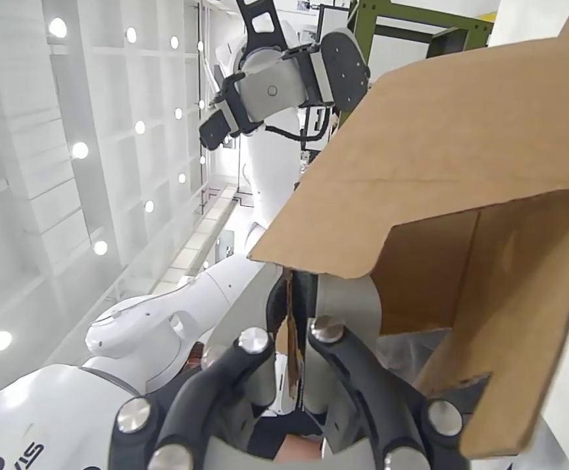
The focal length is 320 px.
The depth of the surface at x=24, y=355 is 3980 millimeters.
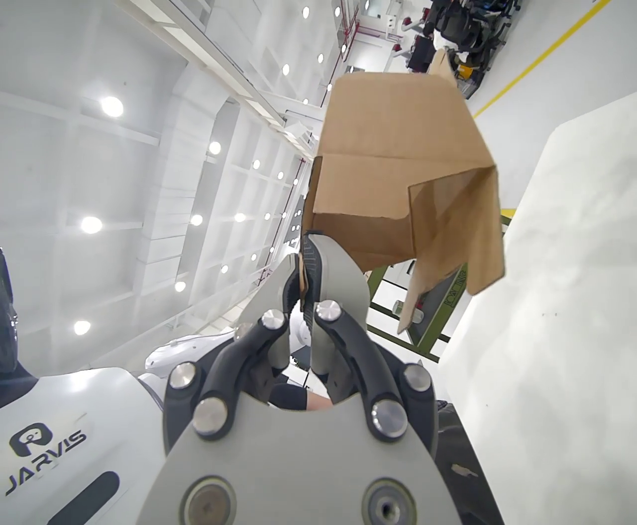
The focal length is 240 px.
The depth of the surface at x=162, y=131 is 3748 millimeters.
